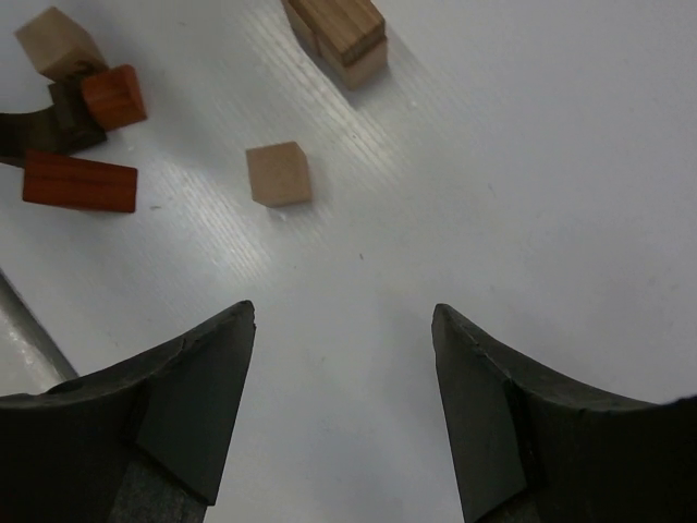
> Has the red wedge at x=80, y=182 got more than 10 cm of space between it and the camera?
Yes
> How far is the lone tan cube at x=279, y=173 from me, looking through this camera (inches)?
Estimated at 9.5 in.
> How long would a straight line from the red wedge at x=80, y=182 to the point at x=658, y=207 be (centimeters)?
Estimated: 34.9 cm.
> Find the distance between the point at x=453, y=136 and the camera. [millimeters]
Roughly 263 mm.
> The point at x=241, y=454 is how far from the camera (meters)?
Around 0.274 m.
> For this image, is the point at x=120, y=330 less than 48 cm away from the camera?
Yes
